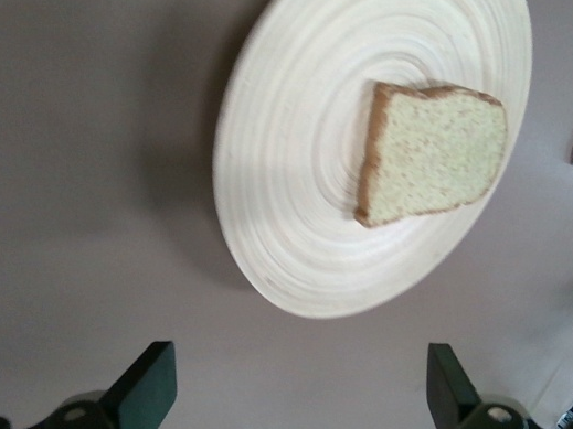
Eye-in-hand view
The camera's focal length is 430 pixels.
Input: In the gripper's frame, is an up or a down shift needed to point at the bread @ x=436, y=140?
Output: up
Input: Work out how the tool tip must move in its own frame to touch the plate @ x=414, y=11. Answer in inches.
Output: 2.8 inches right / 7.5 inches up / 6.3 inches forward
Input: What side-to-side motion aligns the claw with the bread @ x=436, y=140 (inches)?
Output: 4.0 inches right
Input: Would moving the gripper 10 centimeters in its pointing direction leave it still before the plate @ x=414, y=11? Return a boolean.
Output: true
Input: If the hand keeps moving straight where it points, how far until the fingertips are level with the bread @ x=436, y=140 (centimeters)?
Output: roughly 20.7 centimeters
